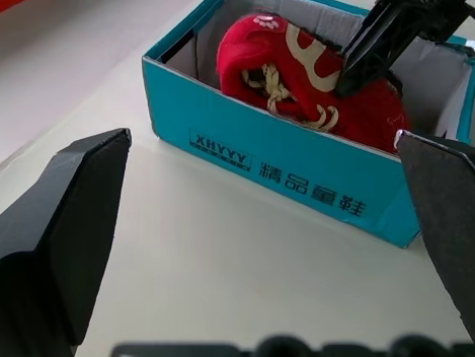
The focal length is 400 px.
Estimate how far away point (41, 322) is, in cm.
6.5
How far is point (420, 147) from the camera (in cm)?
9.2
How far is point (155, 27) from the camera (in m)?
0.446
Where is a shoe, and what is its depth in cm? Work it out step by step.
Position in the image: (274, 67)
Edge pixels: (220, 42), (406, 118)
Size in pixels = √((406 − 220)² + (118 − 42)²) = 201 px
Physical size ≈ 14.6 cm
Depth = focal length × physical size / size in pixels = 400 × 14.6 / 201 = 29.1 cm
